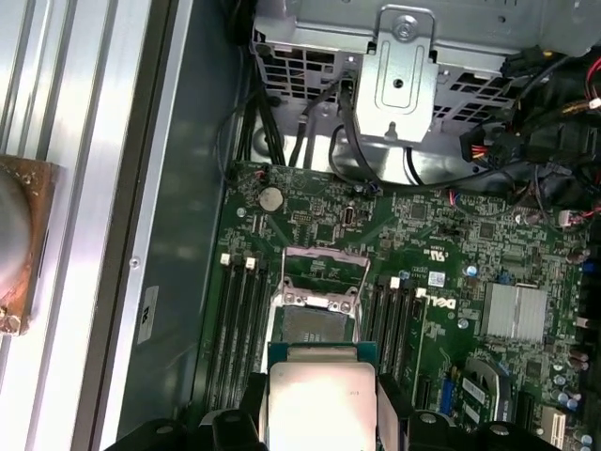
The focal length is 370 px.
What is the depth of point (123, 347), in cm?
16.1
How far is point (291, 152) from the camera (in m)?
0.333
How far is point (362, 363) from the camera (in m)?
0.146
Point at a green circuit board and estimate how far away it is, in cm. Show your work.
Pixel: (418, 241)
Edges: (210, 284), (575, 327)
Size in pixels = √((575 - 210)² + (327 - 284)²) = 368 px
Actual size ≈ 30.1 cm
Distance from the camera = focal length · actual size / size in pixels = 370 · 30.1 / 368 = 30.3 cm
